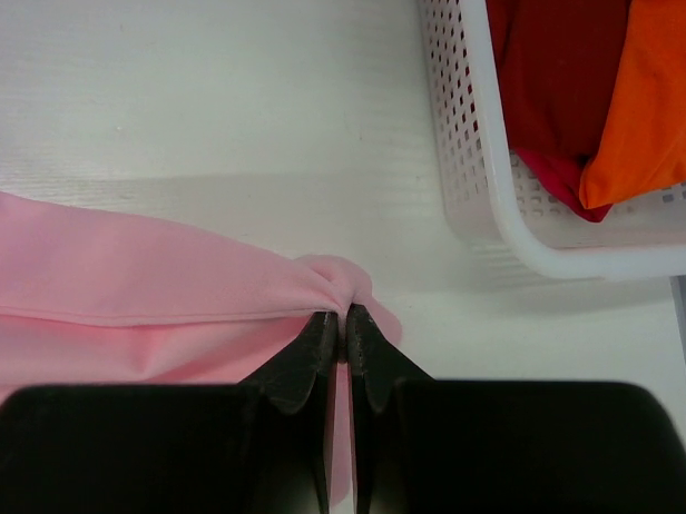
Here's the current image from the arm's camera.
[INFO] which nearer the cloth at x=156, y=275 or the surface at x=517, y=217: the surface at x=517, y=217
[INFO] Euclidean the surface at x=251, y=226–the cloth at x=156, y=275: 6 cm
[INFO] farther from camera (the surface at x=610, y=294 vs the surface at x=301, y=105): the surface at x=610, y=294
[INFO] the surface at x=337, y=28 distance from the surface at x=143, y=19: 12 cm
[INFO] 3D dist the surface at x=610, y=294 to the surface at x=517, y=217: 20 cm
